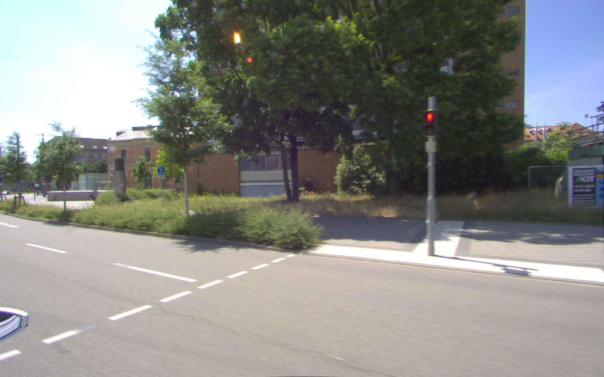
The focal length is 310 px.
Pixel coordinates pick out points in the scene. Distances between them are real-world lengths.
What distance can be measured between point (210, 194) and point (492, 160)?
21458 millimetres

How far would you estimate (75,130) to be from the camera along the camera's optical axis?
1777cm

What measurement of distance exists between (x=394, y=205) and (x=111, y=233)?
12368 millimetres

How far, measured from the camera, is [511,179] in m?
20.2

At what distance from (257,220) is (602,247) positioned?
855 cm

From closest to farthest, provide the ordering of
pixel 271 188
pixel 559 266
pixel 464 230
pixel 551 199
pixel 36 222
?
pixel 559 266 → pixel 464 230 → pixel 551 199 → pixel 36 222 → pixel 271 188

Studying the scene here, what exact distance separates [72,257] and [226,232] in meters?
3.79

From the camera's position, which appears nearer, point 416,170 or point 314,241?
point 314,241

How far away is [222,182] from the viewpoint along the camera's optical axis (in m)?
32.5

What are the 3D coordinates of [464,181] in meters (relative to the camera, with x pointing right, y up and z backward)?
(10.50, 0.79, -20.02)

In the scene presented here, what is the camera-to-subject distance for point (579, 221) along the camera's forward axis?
10438 mm

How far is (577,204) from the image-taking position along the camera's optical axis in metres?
11.6

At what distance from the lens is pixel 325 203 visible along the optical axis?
17.6 metres

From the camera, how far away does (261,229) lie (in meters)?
8.80

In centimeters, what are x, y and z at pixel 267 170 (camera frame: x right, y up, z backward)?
(-348, 234, -3128)

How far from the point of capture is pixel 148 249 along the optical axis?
340 inches

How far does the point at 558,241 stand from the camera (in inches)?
318

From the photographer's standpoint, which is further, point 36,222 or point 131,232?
point 36,222

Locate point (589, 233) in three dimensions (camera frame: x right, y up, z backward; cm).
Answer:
(827, -108, -889)

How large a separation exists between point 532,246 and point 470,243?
136cm

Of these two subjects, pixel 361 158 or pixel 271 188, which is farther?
pixel 271 188

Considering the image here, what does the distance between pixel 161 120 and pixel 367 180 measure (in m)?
18.4

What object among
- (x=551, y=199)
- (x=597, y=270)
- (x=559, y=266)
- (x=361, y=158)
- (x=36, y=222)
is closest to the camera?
(x=597, y=270)
